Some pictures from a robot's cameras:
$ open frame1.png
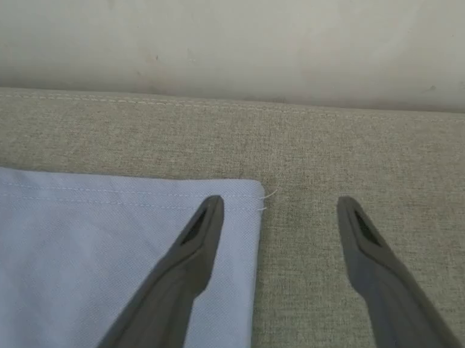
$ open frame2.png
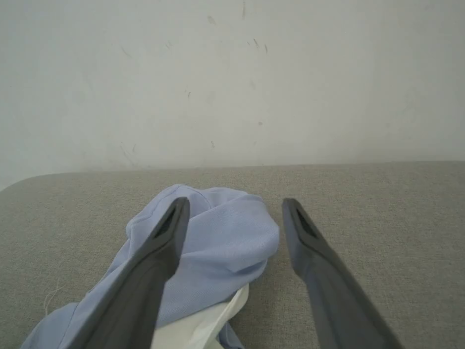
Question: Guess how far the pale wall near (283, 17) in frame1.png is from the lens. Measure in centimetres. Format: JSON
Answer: {"result_cm": 21.1}

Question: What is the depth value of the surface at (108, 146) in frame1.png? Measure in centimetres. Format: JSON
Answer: {"result_cm": 21.8}

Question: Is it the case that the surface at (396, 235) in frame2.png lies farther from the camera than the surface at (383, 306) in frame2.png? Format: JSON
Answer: {"result": true}

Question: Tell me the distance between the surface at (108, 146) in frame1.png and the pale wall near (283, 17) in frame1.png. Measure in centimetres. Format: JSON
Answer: {"result_cm": 15.4}

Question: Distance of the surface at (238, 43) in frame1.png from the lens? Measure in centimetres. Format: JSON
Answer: {"result_cm": 24.6}

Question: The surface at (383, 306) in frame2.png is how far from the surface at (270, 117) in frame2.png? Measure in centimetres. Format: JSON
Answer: {"result_cm": 40.8}

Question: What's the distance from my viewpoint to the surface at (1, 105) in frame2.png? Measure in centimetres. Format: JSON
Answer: {"result_cm": 68.0}

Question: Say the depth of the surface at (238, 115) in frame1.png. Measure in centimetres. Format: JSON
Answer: {"result_cm": 22.3}

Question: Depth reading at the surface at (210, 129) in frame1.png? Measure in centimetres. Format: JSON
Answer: {"result_cm": 21.9}

